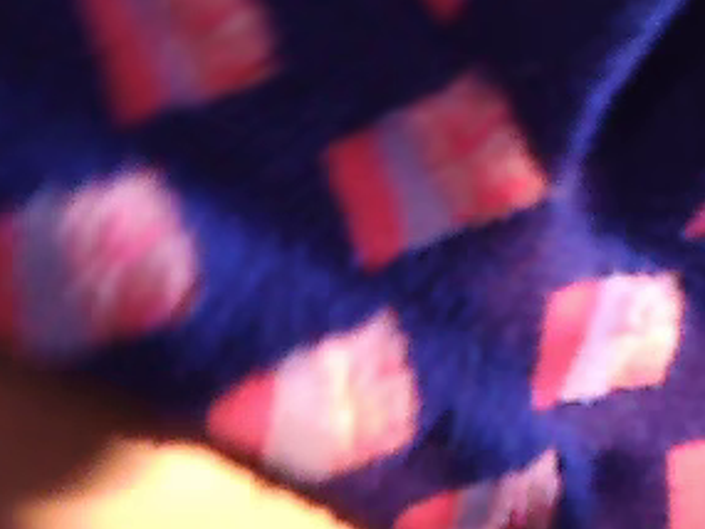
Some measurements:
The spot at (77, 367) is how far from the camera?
0.119 m
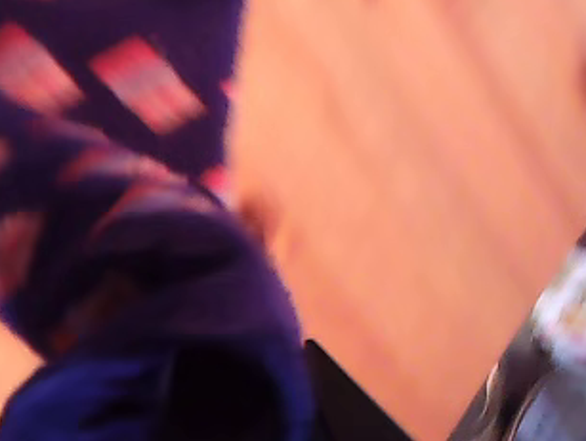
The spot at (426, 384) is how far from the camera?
0.441 m
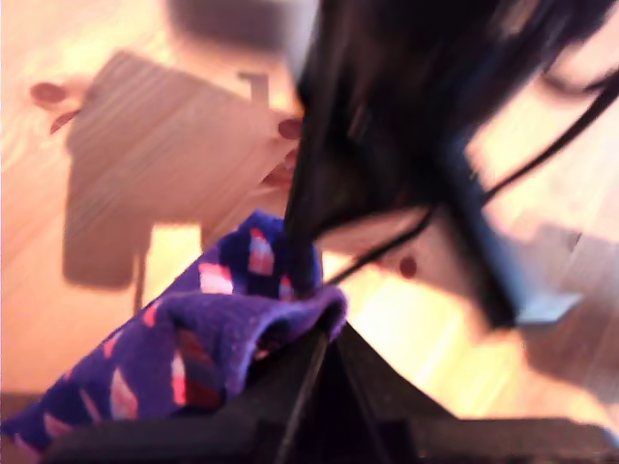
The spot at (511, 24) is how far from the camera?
0.100 m
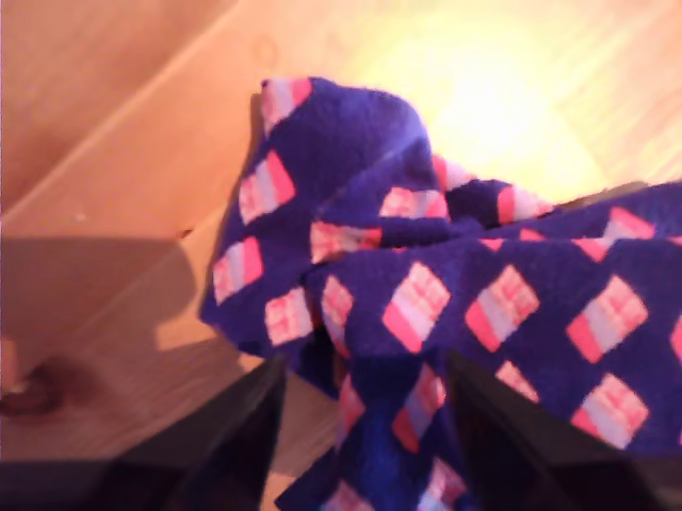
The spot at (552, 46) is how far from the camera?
0.178 m
